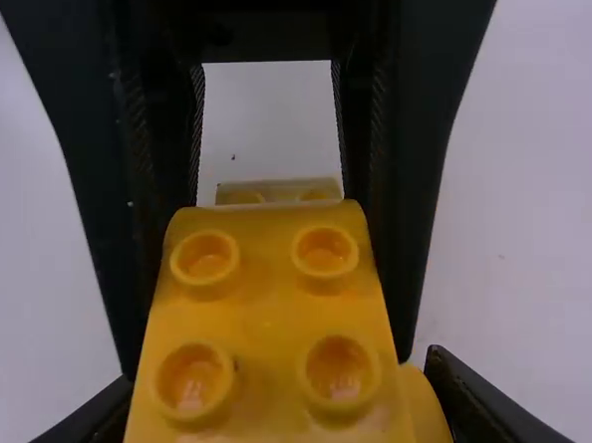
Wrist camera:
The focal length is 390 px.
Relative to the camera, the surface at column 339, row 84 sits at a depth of 0.093 m.
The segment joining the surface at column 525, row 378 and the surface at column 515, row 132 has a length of 0.116 m.
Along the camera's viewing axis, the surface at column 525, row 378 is 0.107 m out.
